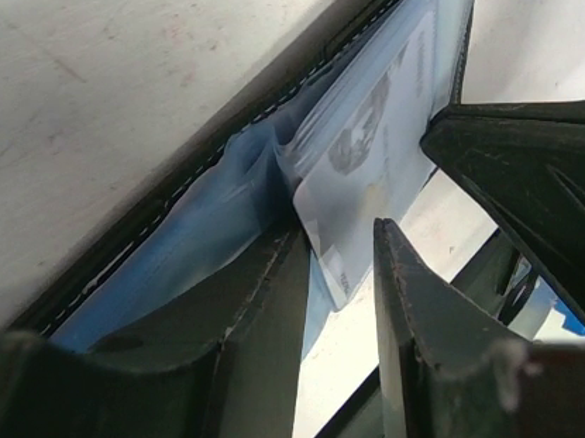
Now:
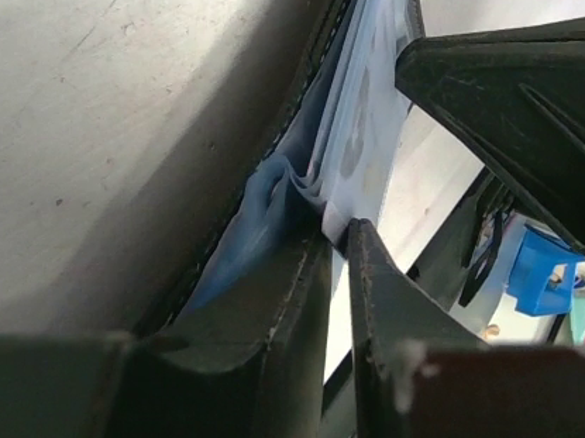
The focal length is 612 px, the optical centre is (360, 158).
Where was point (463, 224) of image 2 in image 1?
[498, 254]
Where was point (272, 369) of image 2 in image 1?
on the gripper
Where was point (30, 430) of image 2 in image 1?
on the gripper
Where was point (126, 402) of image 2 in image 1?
on the gripper
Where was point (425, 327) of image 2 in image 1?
on the gripper
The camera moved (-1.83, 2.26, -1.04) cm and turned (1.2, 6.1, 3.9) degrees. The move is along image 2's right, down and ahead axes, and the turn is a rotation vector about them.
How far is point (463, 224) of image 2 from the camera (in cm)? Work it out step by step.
Same point in image 1: (498, 254)
Lens distortion: small
Corrected for the turn = (498, 254) rotated by (-1.2, -6.1, -3.9) degrees = (438, 258)
Shift in y = 258 − 224 = 34 px
Pixels from centre = 258 − 158 = 100 px
Depth = (focal length × move down − pixels from centre × move ahead) ÷ shift = (612 × 2.26 − 100 × (-1.04)) ÷ 34 = (1383.12 − (-104)) ÷ 34 = 1487.12 ÷ 34 = 43.7 cm
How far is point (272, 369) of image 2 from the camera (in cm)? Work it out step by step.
Same point in image 1: it moves with the camera, so can't triangulate
Estimated depth ≈ 6.6 cm
